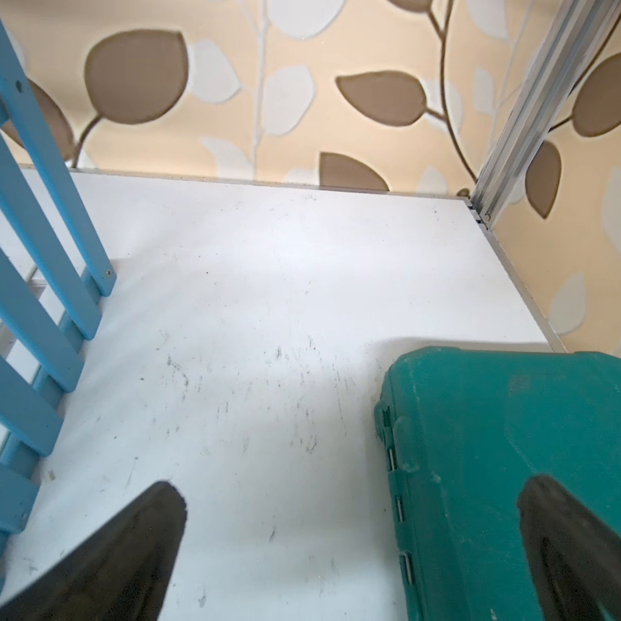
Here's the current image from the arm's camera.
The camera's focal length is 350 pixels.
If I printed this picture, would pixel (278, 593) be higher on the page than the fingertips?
No.
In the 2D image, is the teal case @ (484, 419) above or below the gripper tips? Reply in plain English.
The teal case @ (484, 419) appears above the gripper tips in the 2D image.
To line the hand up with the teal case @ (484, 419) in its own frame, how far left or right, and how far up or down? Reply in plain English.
The gripper should go 7.9 cm right and 5.9 cm down.
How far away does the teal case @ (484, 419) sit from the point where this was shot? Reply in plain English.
I'd say 20.3 cm.
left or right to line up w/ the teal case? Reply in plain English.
It's right for the teal case.
